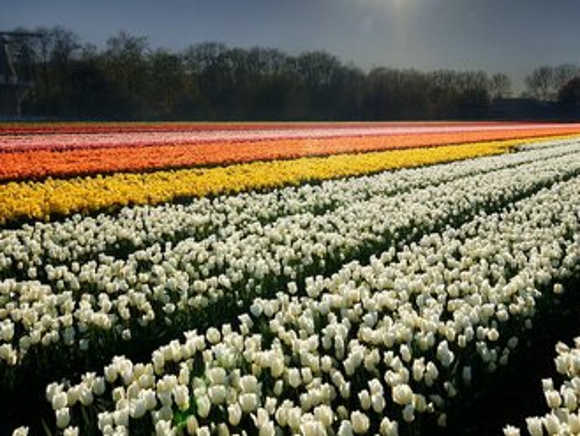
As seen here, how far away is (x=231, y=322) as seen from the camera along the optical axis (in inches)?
214

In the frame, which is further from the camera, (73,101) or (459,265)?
(73,101)

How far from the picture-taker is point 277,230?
26.2ft

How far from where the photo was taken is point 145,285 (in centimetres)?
534

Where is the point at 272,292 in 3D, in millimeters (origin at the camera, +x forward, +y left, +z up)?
(6095, 178, -756)

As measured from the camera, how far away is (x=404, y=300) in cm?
524

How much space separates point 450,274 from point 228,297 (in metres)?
2.19

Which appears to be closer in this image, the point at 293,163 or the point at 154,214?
the point at 154,214

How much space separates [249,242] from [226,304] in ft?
6.26

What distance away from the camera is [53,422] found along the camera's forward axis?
394 centimetres

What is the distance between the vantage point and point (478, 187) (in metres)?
12.6

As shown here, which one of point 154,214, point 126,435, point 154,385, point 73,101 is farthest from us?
point 73,101

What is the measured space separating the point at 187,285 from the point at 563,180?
12351 mm

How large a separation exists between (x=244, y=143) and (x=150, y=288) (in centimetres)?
1888

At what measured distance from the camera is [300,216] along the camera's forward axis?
9230mm

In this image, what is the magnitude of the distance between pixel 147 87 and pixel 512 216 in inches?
2640

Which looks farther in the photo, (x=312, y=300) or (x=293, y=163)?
(x=293, y=163)

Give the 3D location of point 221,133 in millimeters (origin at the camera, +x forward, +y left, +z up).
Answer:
(34224, 4005, 4961)

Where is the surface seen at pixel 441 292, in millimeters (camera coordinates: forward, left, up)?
(5394, -1387, -673)

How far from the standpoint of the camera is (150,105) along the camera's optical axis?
73.3m

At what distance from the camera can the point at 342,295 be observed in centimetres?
532

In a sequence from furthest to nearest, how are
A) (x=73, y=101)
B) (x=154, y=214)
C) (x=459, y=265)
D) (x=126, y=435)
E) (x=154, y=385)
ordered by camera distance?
(x=73, y=101) > (x=154, y=214) > (x=459, y=265) > (x=154, y=385) > (x=126, y=435)

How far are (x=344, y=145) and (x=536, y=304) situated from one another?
19.4 m
